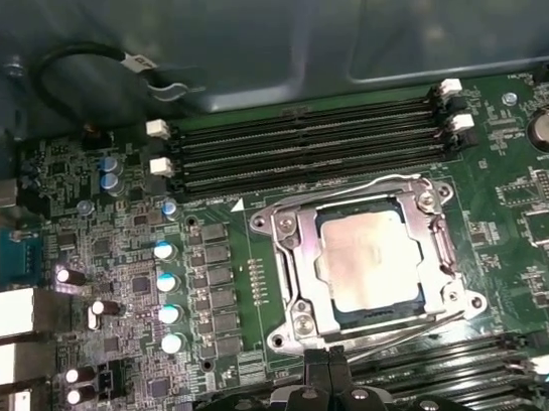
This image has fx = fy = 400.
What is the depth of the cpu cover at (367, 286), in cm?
18.6
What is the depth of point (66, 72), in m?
0.162
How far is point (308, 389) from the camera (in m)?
0.113
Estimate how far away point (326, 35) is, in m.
0.173
